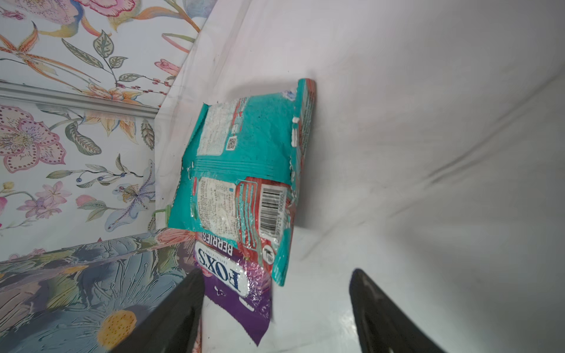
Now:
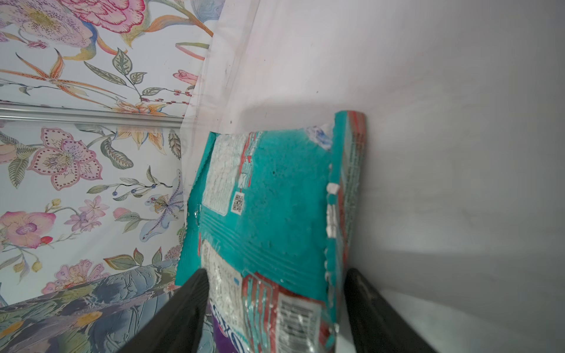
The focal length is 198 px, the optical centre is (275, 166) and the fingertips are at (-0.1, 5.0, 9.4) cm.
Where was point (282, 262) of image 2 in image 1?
[265, 164]
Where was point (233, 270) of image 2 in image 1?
[228, 184]
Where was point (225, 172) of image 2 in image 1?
[220, 127]
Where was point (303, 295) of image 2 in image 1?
[277, 181]
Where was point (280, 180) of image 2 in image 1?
[263, 120]
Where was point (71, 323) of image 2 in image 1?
[59, 272]
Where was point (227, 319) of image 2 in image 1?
[218, 232]
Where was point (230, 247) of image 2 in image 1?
[225, 171]
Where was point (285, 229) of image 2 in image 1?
[267, 146]
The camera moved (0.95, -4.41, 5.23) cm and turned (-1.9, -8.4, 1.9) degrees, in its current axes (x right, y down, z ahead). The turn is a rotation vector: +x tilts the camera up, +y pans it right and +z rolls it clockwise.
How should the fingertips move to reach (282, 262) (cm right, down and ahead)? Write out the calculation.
In image 1: (265, 164)
Lens distortion: small
Without the rotation = (265, 164) rotated by (1.9, 8.4, -1.9) degrees = (294, 157)
Shift in y = 157 - 262 = -105 px
Pixels from centre = 157 - 166 = -9 px
Depth = (focal length * move down - pixels from centre * move ahead) / shift = (198 * (-4.41) - (-9) * 5.23) / (-105) = (-873.18 - (-47.07)) / (-105) = -826.11 / (-105) = 7.9 cm
Right of the camera: about 0.3 cm
Down from the camera: about 3.6 cm
From the fingertips = (right, down, depth) - fingertips = (0.3, 3.6, 7.9) - (-0.1, 5.0, 9.4) = (0.4, -1.4, -1.5) cm
Would closing now pinch that exact spot? no
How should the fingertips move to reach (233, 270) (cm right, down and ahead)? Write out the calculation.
In image 1: (228, 184)
Lens distortion: small
Without the rotation = (228, 184) rotated by (1.9, 8.4, -1.9) degrees = (258, 178)
Shift in y = 178 - 270 = -92 px
Pixels from centre = 178 - 166 = 12 px
Depth = (focal length * move down - pixels from centre * move ahead) / shift = (198 * (-4.41) - 12 * 5.23) / (-92) = (-873.18 - 62.76) / (-92) = -935.94 / (-92) = 10.2 cm
Right of the camera: about -2.2 cm
Down from the camera: about 5.0 cm
From the fingertips = (right, down, depth) - fingertips = (-2.2, 5.0, 10.2) - (-0.1, 5.0, 9.4) = (-2.1, 0.0, 0.8) cm
Would closing now pinch that exact spot? maybe
